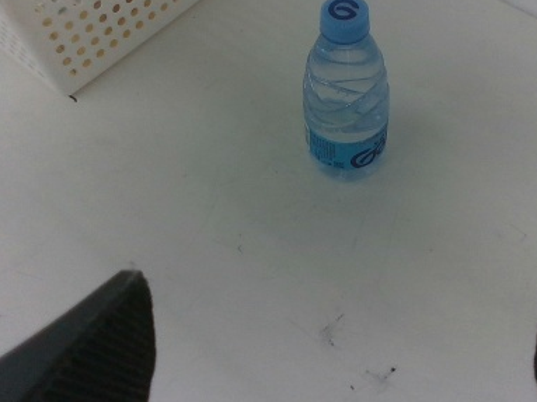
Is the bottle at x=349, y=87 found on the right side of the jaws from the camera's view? yes
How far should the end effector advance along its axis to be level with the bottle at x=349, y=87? 32.8 cm
